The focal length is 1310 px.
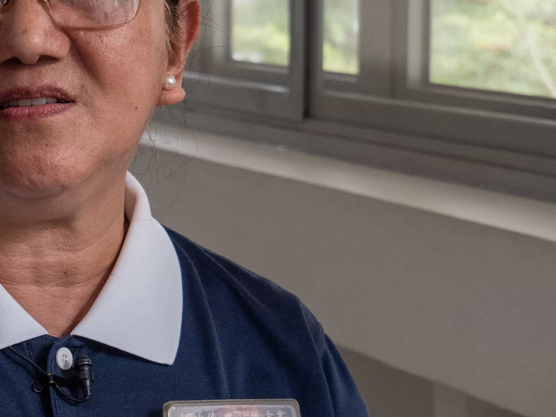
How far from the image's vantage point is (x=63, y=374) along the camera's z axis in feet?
3.55

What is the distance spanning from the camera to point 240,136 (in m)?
2.58

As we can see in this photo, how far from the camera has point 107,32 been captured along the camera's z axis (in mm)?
1112

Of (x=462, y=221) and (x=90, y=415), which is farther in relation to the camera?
(x=462, y=221)

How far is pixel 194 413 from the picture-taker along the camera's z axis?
111 centimetres

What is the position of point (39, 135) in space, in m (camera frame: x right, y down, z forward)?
(-0.20, -0.06, 1.08)

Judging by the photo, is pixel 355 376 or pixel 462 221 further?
pixel 355 376

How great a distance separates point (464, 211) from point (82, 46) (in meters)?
0.80

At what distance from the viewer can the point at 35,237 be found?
3.83 feet

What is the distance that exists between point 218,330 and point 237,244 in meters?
1.00

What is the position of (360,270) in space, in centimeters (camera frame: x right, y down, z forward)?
(12, 9, 192)

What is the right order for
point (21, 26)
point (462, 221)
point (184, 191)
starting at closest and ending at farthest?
point (21, 26)
point (462, 221)
point (184, 191)

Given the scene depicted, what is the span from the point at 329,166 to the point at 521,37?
0.39 metres

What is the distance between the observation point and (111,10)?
1.12 metres

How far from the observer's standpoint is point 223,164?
222 centimetres

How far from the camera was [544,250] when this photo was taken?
161 centimetres

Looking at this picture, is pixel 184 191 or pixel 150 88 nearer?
pixel 150 88

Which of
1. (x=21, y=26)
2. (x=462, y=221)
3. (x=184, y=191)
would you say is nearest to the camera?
(x=21, y=26)

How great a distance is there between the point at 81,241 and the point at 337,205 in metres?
0.81

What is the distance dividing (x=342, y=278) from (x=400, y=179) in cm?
21

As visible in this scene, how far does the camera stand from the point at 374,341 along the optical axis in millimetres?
1902

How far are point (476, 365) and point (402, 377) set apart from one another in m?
0.72

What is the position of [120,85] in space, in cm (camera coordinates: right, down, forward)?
(-14, -11, 112)
